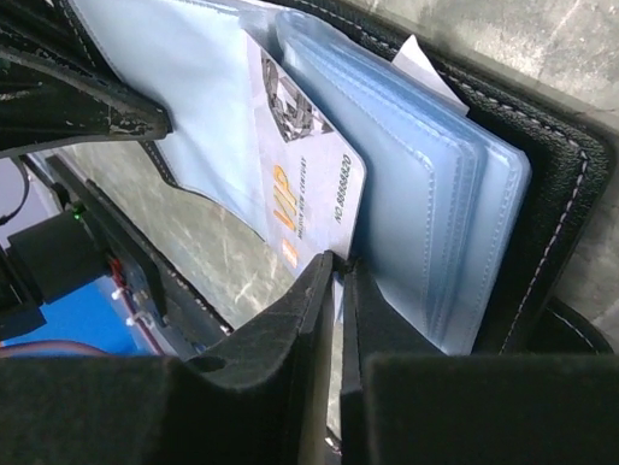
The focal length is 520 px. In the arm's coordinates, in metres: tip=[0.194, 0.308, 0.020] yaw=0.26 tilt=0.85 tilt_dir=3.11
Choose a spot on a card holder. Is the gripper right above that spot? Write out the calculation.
Card holder: pixel (569, 152)
Where the gripper would land: (369, 245)
Error right in the picture ≈ 0.052 m
Error up in the picture ≈ 0.058 m
Picture right, in the arm's axes = (cos(yaw), sin(yaw)) = (cos(0.26), sin(0.26)) = (0.966, 0.257)
Picture up, in the arm's axes = (-sin(yaw), cos(yaw)) = (-0.257, 0.966)
Move = error right × picture right + error up × picture up = 0.052 × (0.966, 0.257) + 0.058 × (-0.257, 0.966) = (0.035, 0.069) m
Goal = tip + move = (0.194, 0.308) + (0.035, 0.069) = (0.229, 0.377) m
Distance to move = √(0.035² + 0.069²) = 0.077 m
Lined up (within 0.02 m)? 0.077 ≥ 0.02, so no
